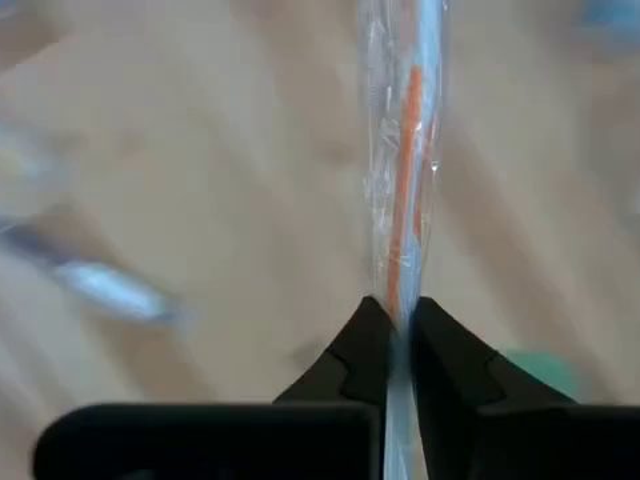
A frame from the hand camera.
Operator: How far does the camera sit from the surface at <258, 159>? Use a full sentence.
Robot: From the lens, the surface at <258, 159> is about 26.4 cm away.
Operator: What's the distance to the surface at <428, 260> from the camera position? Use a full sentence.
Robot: From the look of it, the surface at <428, 260> is 27.1 cm from the camera.
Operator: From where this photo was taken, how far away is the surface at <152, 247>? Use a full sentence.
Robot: Measured from the camera, the surface at <152, 247> is 26.8 cm away.
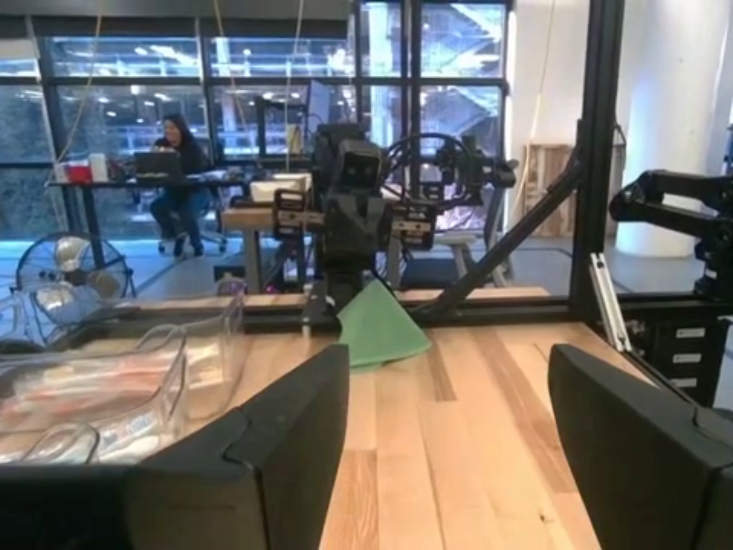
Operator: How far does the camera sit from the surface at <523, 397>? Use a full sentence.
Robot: From the lens, the surface at <523, 397> is about 52.3 cm away.
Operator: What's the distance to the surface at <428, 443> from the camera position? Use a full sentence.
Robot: From the look of it, the surface at <428, 443> is 45.3 cm from the camera.
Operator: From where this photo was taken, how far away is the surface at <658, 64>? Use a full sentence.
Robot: Measured from the camera, the surface at <658, 64> is 354.1 cm away.
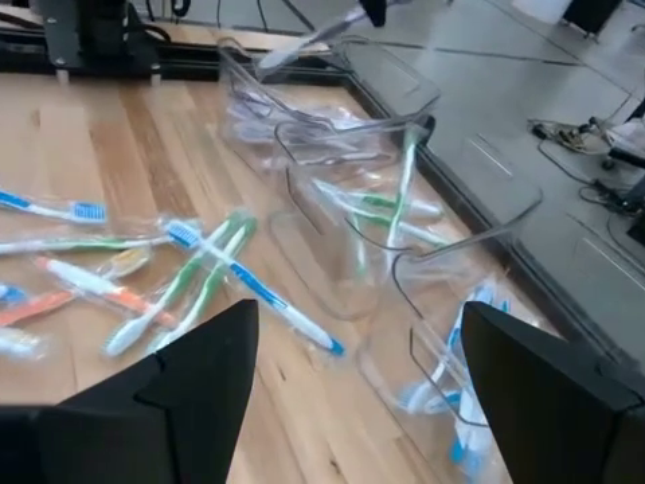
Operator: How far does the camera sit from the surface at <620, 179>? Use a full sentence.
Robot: From the lens, the surface at <620, 179> is about 303.9 cm away.
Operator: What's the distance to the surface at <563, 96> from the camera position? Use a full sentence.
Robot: From the look of it, the surface at <563, 96> is 395.7 cm from the camera.
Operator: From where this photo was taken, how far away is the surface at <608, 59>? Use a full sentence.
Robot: Measured from the camera, the surface at <608, 59> is 461.2 cm away.
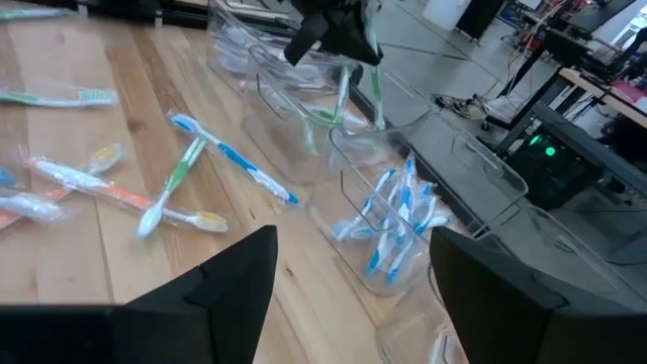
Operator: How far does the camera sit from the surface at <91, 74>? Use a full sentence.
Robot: From the lens, the surface at <91, 74> is about 42.1 cm away.
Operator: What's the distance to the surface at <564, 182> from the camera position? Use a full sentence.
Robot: From the look of it, the surface at <564, 182> is 249.6 cm from the camera.
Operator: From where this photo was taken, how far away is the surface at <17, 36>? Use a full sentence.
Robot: Measured from the camera, the surface at <17, 36> is 41.8 cm away.
